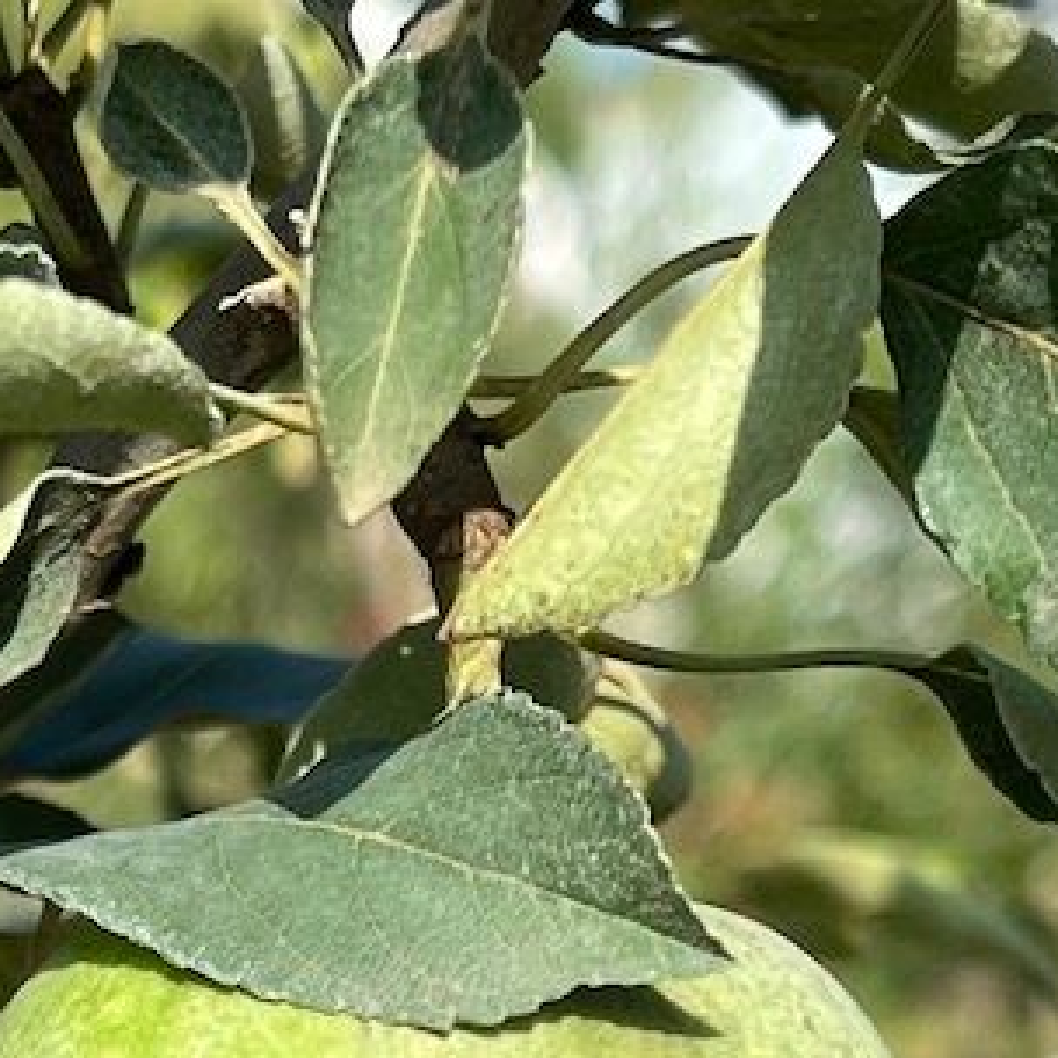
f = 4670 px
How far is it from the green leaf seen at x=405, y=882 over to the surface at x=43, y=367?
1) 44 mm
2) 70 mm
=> 1
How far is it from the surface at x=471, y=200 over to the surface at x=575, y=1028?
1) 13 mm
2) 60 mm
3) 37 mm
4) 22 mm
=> 2
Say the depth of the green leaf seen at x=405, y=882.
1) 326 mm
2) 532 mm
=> 1
